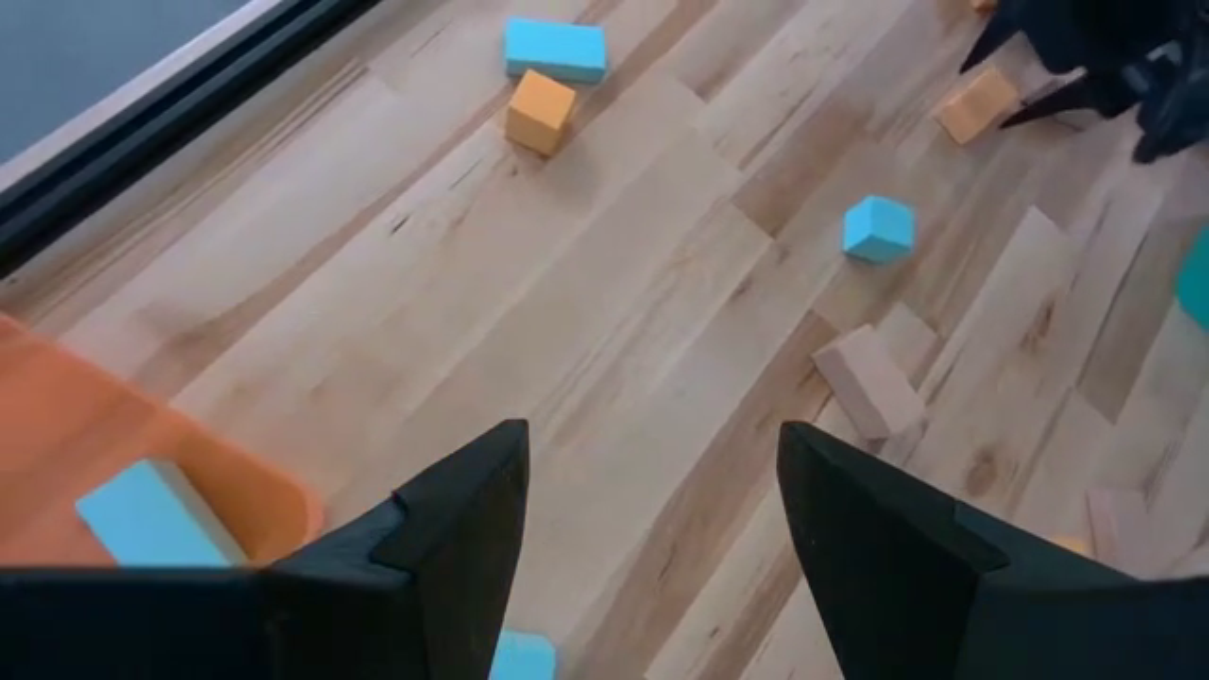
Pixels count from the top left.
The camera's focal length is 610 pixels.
(1) Could you tell me the width of the plain tan block at x=879, y=399? Report lengths in cm.
Solution: Around 4.0 cm.
(2) hey which is further back, the plain tan block at x=879, y=399 or the orange tray at x=82, y=425
Solution: The plain tan block.
(3) Distance of the teal block at x=560, y=50 from the lens? Report lengths in cm.
Solution: Around 37.0 cm.
(4) Judging by the image, how wide do you think the orange block at x=543, y=101 is? Report lengths in cm.
Solution: Around 3.3 cm.
(5) how far is it the orange tray at x=82, y=425 to the teal block at x=560, y=50
Report lengths in cm.
Solution: Around 31.9 cm.
(6) If I'm looking through this camera, how far away is the orange block at x=543, y=101? Report lengths in cm.
Solution: Around 34.3 cm.
(7) Can you estimate how long the plain tan block at x=879, y=399 is? Report lengths in cm.
Solution: Around 6.2 cm.
